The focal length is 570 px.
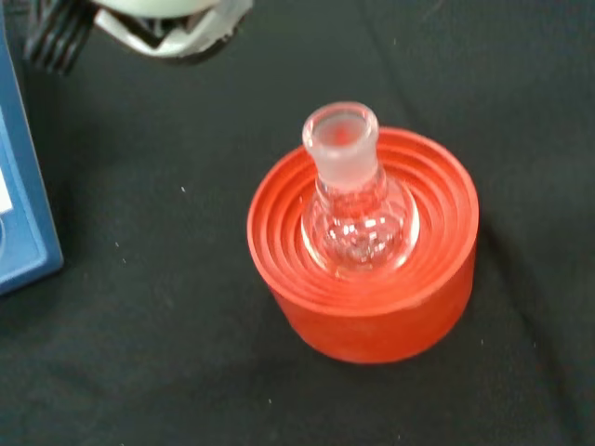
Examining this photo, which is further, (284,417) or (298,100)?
(298,100)

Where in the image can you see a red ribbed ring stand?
(371, 308)

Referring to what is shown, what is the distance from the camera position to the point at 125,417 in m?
0.255

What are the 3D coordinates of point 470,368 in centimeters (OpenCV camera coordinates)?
(7.1, 6.0, 23.7)

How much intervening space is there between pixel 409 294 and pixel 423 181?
0.058m

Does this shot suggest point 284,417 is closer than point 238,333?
Yes

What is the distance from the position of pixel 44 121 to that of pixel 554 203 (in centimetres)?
32.2

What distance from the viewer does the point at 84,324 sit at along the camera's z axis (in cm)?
28.8

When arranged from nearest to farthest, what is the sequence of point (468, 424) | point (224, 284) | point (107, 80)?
point (468, 424) → point (224, 284) → point (107, 80)

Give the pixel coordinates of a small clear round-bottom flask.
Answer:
(356, 208)

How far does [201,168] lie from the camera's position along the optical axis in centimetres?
33.5

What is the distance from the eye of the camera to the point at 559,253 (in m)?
0.259

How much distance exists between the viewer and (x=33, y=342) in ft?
0.944

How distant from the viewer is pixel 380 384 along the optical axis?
241 millimetres

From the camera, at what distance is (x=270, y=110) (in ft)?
1.156

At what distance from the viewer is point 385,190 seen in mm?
221

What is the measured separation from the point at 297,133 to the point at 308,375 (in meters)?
0.149

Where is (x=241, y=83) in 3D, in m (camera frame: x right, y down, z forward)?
(-0.039, -0.092, 0.372)

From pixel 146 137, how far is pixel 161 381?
0.164 metres
